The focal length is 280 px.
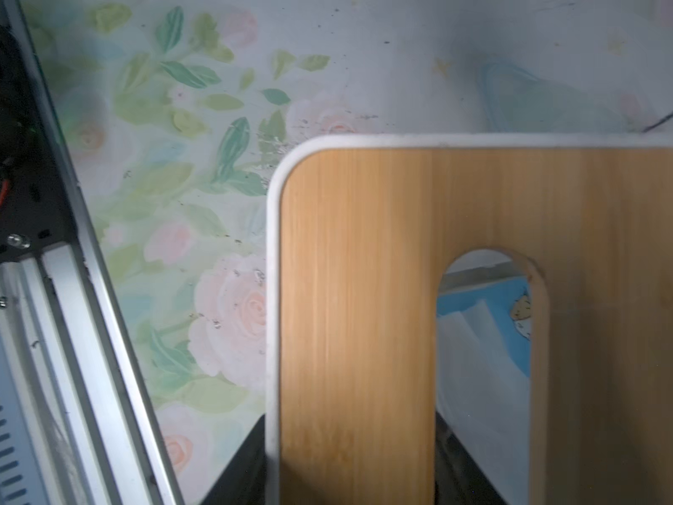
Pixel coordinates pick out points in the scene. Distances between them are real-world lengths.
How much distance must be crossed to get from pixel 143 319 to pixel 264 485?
9.63 inches

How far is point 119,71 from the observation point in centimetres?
28.5

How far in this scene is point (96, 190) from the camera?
0.270 m

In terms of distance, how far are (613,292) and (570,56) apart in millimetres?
405

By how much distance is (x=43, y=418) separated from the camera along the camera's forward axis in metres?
0.243

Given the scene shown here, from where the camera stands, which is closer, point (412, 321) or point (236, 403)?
point (412, 321)

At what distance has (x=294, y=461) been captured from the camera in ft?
0.228

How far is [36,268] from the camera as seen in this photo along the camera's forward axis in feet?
0.845

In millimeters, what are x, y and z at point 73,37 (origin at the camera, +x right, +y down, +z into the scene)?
(-254, -194, 286)

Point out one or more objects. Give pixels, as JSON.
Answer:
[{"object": "tissue paper", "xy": [480, 340]}]

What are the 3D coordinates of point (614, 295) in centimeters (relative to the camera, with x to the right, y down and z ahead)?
(7.3, 1.0, 7.2)

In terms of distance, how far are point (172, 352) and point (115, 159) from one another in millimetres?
177

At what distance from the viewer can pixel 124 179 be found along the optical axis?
0.273 meters

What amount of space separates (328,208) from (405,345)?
0.038 meters

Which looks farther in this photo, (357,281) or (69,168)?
(69,168)

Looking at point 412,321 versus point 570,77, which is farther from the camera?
point 570,77

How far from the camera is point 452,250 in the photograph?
0.239ft

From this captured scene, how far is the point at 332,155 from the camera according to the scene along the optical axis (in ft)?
0.248
